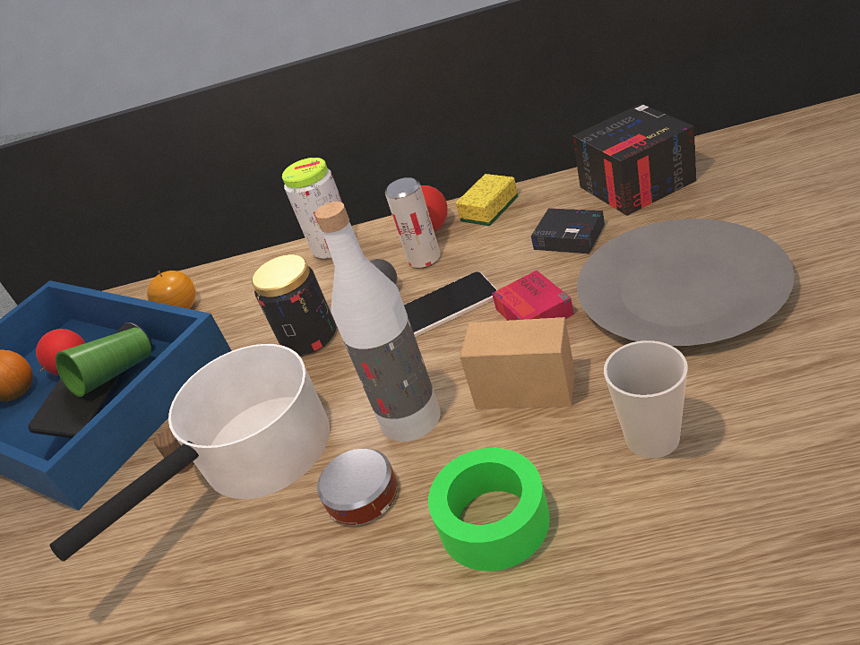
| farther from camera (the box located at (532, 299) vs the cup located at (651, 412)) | the box |
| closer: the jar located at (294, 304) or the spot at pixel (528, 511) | the spot at pixel (528, 511) |
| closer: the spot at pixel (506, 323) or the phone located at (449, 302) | the spot at pixel (506, 323) |
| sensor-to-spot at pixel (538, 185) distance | 1.273 m |
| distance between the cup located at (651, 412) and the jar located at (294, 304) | 0.500 m |
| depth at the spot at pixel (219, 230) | 1.610 m |
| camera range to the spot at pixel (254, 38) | 4.057 m |
